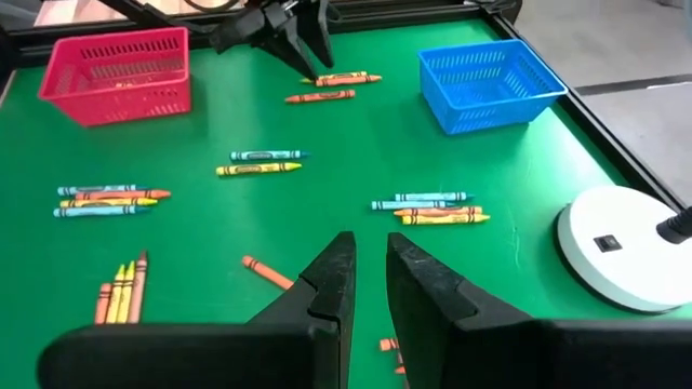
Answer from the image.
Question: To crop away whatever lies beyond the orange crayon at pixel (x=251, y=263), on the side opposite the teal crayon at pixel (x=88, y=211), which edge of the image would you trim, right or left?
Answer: right

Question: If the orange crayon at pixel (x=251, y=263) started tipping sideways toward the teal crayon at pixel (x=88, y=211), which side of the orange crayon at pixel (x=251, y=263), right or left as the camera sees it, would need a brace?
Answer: left

